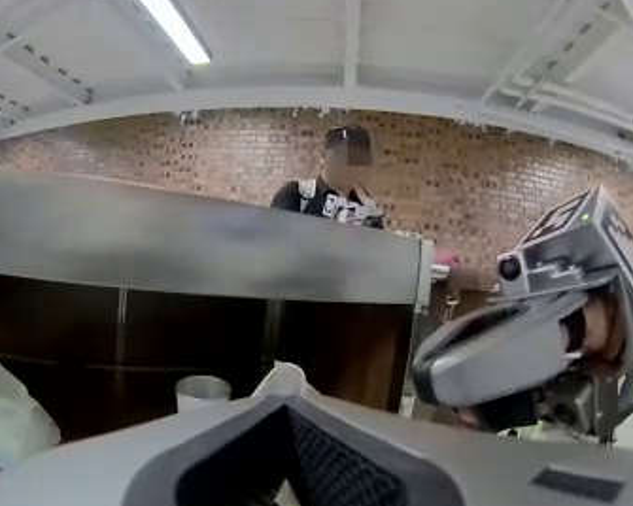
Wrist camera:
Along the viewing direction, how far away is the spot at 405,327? 35.2 centimeters
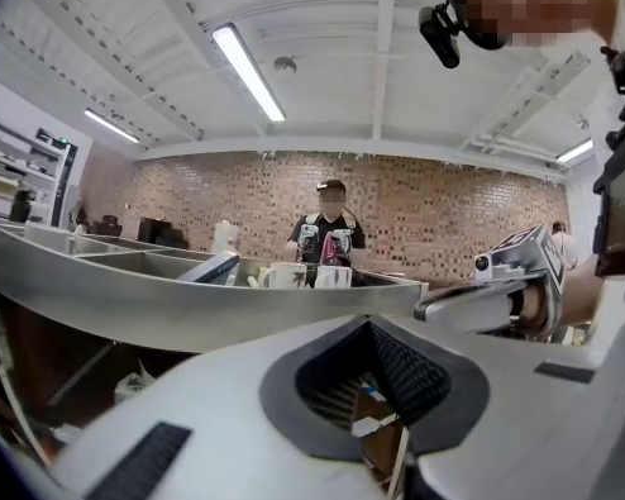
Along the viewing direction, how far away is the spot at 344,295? 26.4 centimeters
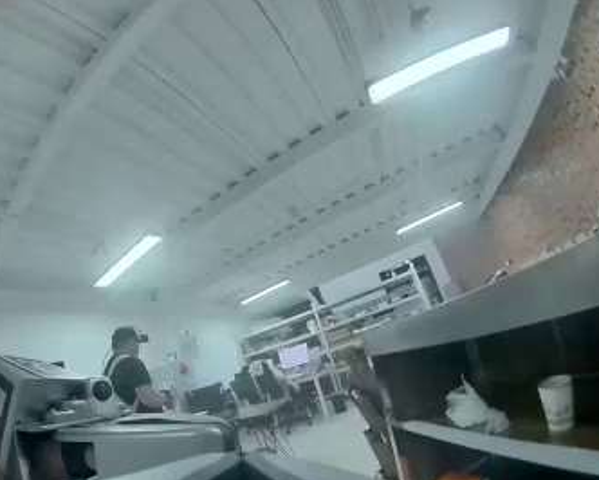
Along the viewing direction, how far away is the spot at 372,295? 403.3 centimeters
